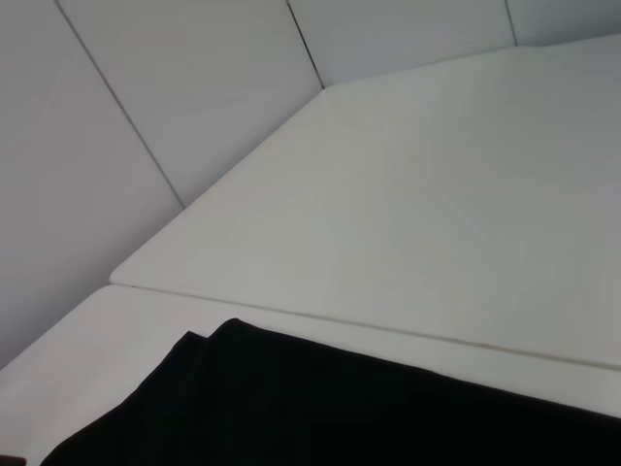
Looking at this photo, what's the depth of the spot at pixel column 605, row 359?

Around 37.6 centimetres

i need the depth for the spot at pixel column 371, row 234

Around 62.6 centimetres

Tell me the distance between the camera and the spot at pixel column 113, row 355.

Around 64.5 centimetres

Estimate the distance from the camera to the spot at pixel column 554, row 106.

Around 68.8 centimetres

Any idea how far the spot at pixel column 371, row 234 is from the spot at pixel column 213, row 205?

Around 35.0 centimetres

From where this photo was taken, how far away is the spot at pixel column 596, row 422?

Around 34.2 centimetres

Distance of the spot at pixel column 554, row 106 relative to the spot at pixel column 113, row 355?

Around 57.3 centimetres

